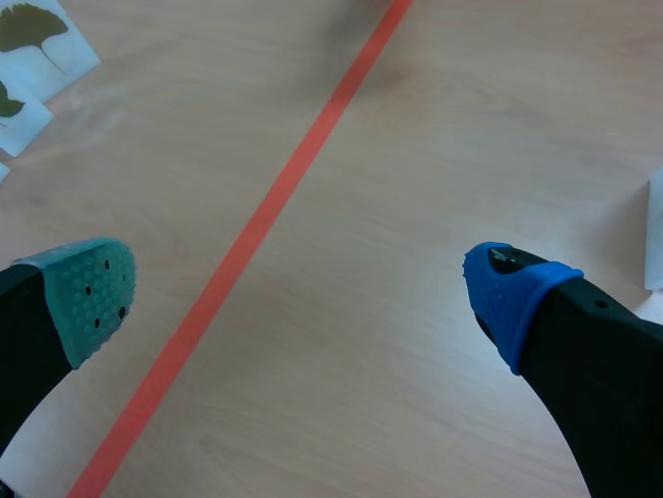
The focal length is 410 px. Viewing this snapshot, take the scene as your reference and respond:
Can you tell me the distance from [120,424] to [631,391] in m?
0.294

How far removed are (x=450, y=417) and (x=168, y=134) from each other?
354mm

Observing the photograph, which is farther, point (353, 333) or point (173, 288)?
point (173, 288)

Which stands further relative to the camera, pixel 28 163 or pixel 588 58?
pixel 28 163

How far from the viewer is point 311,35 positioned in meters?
0.441

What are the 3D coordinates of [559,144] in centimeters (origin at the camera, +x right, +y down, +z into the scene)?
(17.5, -8.1, 31.7)

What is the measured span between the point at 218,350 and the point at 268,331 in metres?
0.038

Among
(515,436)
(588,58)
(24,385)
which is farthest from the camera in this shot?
(588,58)

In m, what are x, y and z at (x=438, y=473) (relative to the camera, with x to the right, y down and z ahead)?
(0.056, 0.126, 0.224)

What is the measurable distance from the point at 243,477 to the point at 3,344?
202mm

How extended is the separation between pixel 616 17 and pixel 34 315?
19.43 inches

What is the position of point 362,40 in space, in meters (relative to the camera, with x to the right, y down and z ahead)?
(0.025, -0.216, 0.422)

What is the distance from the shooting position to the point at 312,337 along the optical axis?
27.4cm

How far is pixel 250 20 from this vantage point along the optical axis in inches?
18.76

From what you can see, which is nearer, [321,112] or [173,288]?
[173,288]

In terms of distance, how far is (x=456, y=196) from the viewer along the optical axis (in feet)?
1.017

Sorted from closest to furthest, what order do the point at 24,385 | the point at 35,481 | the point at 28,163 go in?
the point at 24,385 → the point at 35,481 → the point at 28,163

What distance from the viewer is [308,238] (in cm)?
31.4

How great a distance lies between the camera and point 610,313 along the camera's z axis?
2.76 inches

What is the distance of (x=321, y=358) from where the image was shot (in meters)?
0.267

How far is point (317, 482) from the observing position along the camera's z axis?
0.231 m

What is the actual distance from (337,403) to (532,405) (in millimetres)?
115

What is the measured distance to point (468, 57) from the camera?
38.3 centimetres
